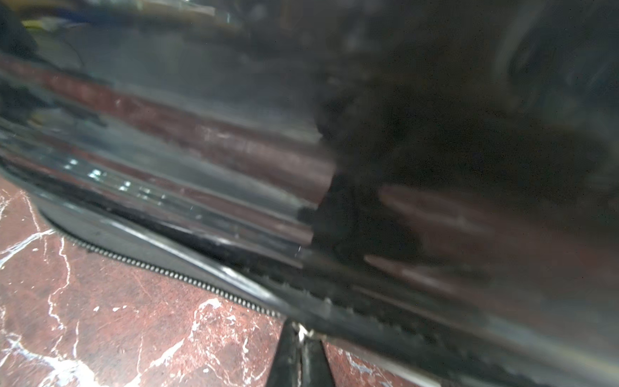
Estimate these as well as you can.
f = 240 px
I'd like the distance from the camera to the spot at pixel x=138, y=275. It's 201 millimetres away.
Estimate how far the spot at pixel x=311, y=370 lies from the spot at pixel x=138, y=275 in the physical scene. Somewhere around 203 millimetres.
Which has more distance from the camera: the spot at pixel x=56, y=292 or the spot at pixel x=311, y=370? The spot at pixel x=56, y=292.
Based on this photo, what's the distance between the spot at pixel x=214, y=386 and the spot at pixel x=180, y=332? The distance is about 46 millimetres.
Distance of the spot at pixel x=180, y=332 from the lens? Its depth is about 180 millimetres.
